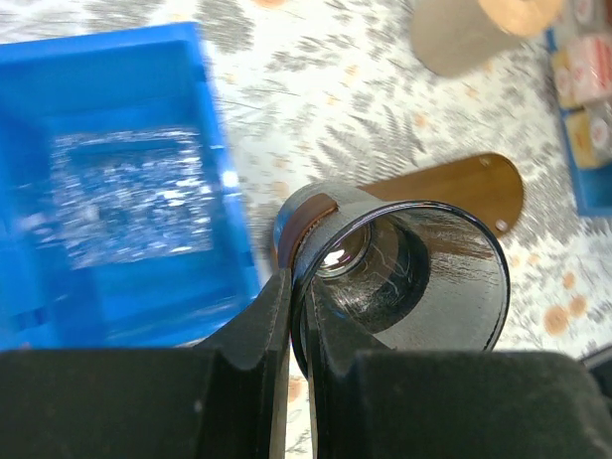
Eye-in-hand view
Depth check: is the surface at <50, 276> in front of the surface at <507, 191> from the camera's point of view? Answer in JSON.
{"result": true}
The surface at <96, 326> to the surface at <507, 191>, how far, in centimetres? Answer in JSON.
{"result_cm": 44.9}
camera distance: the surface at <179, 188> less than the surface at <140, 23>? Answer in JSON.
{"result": true}
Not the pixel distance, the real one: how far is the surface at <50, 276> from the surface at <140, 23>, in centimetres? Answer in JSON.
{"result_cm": 24.7}
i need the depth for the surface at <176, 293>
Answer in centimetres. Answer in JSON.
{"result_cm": 37.5}
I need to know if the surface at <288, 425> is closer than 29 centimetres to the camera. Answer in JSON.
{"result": false}
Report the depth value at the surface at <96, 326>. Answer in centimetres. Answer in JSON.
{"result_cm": 33.4}
